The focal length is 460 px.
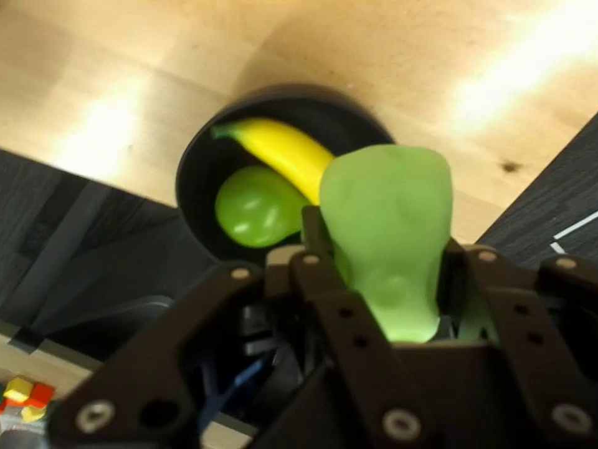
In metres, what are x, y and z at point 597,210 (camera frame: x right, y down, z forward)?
(0.956, -0.045, 1.468)

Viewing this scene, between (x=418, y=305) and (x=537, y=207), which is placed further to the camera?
(x=537, y=207)

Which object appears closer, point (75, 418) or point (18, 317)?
point (75, 418)

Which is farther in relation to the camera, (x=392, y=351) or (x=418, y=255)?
(x=418, y=255)

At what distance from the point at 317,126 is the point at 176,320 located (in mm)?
278

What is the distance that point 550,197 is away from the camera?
144.5 centimetres

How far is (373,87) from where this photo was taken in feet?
1.12

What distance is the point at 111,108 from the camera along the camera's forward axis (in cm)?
36.7

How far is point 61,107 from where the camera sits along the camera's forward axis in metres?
0.37

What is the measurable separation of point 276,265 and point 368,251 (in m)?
0.03

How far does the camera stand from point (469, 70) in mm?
331

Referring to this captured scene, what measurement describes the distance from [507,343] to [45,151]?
1.352 ft

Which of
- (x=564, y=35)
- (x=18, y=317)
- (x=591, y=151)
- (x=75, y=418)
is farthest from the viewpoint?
(x=591, y=151)

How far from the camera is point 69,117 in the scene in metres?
0.37

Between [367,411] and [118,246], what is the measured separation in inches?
62.78

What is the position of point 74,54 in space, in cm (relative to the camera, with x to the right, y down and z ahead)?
(-16.8, -12.7, 34.2)

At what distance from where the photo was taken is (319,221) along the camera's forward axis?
0.15 m

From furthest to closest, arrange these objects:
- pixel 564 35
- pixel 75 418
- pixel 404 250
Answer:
1. pixel 564 35
2. pixel 404 250
3. pixel 75 418

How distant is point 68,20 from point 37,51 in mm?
39

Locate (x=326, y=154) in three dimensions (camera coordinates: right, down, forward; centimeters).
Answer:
(2.1, -5.3, 34.7)

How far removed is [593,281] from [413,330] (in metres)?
0.05

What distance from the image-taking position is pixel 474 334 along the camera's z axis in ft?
0.36

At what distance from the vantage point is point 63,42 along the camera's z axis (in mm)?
338
